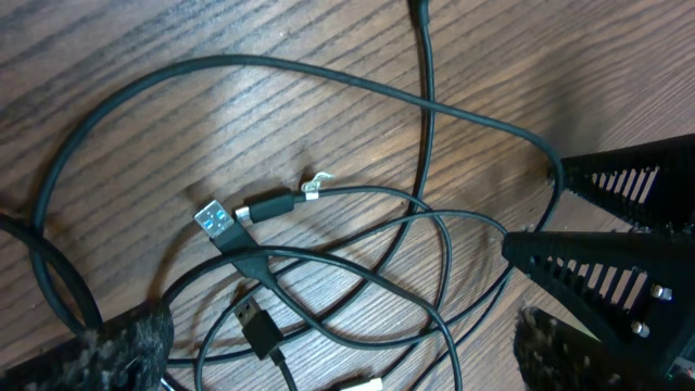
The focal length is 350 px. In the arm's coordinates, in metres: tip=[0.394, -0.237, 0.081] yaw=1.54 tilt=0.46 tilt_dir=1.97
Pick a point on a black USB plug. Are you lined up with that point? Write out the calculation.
Black USB plug: pixel (255, 324)
Where the gripper would land: (272, 220)
Gap right in the image ≈ -0.014 m
Gap up in the image ≈ -0.044 m
Image right, in the arm's axes = (cos(yaw), sin(yaw)) = (cos(1.54), sin(1.54)) = (0.031, 1.000)
Image up, in the arm's axes = (-sin(yaw), cos(yaw)) = (-1.000, 0.031)
Move = gap right × image right + gap up × image up = -0.014 × (0.031, 1.000) + (-0.044) × (-1.000, 0.031) = (0.044, -0.015) m
New position = tip + move = (0.394, -0.237) + (0.044, -0.015) = (0.438, -0.252) m
Length of the move = √(0.044² + (-0.015)²) = 0.046 m
Lined up (within 0.02 m)? 0.046 ≥ 0.02, so no
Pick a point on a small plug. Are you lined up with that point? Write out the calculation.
Small plug: pixel (272, 205)
Where the gripper would land: (272, 220)
Gap right in the image ≈ -0.001 m
Gap up in the image ≈ 0.011 m
Image right, in the arm's axes = (cos(yaw), sin(yaw)) = (cos(1.54), sin(1.54)) = (0.031, 1.000)
Image up, in the arm's axes = (-sin(yaw), cos(yaw)) = (-1.000, 0.031)
Move = gap right × image right + gap up × image up = -0.001 × (0.031, 1.000) + 0.011 × (-1.000, 0.031) = (-0.011, -0.001) m
New position = tip + move = (0.394, -0.237) + (-0.011, -0.001) = (0.383, -0.238) m
Length of the move = √((-0.011)² + (-0.001)²) = 0.011 m
Lined up (within 0.02 m)? 0.011 < 0.02, so yes
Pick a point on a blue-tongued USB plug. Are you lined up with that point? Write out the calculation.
Blue-tongued USB plug: pixel (215, 223)
Where the gripper would land: (272, 220)
Gap right in the image ≈ -0.026 m
Gap up in the image ≈ 0.007 m
Image right, in the arm's axes = (cos(yaw), sin(yaw)) = (cos(1.54), sin(1.54)) = (0.031, 1.000)
Image up, in the arm's axes = (-sin(yaw), cos(yaw)) = (-1.000, 0.031)
Move = gap right × image right + gap up × image up = -0.026 × (0.031, 1.000) + 0.007 × (-1.000, 0.031) = (-0.008, -0.026) m
New position = tip + move = (0.394, -0.237) + (-0.008, -0.026) = (0.386, -0.263) m
Length of the move = √((-0.008)² + (-0.026)²) = 0.027 m
Lined up (within 0.02 m)? 0.027 ≥ 0.02, so no
